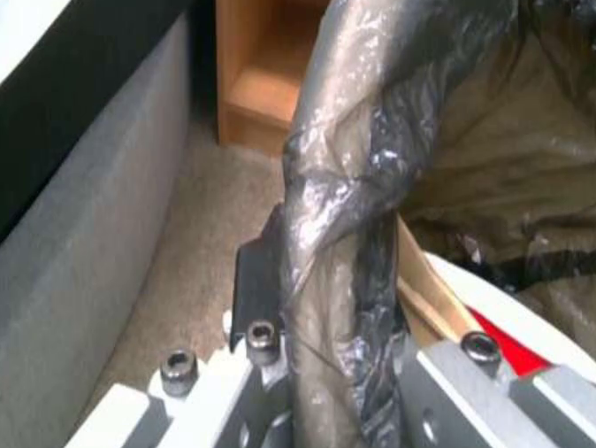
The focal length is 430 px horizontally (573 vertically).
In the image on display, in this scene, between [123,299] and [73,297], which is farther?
[123,299]

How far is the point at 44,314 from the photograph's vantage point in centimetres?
32.6

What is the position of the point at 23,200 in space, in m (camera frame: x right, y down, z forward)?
(-0.196, -0.012, 0.295)

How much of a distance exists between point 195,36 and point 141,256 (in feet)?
0.744

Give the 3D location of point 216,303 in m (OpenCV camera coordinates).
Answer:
(-0.100, 0.072, 0.523)

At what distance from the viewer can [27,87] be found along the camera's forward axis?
0.277 m

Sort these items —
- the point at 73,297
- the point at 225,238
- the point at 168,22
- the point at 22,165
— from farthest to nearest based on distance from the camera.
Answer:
the point at 225,238 → the point at 168,22 → the point at 73,297 → the point at 22,165

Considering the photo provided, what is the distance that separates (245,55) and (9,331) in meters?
0.462

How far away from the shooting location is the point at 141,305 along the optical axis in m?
0.506

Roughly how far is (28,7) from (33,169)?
148mm

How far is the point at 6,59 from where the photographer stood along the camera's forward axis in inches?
6.91

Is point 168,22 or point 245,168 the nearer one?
point 168,22

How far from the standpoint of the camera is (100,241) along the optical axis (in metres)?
0.389

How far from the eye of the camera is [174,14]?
46.8 cm

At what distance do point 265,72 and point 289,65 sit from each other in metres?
0.041

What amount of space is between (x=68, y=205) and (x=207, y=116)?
37.8 cm

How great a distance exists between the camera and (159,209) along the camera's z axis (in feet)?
1.709

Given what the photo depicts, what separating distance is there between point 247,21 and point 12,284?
1.461 feet

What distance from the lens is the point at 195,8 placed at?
1.743ft

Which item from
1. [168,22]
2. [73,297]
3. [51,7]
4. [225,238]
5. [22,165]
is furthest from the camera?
[225,238]

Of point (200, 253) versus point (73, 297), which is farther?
point (200, 253)

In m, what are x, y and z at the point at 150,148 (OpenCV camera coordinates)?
(-0.160, -0.061, 0.461)

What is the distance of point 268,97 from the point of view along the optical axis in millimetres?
638
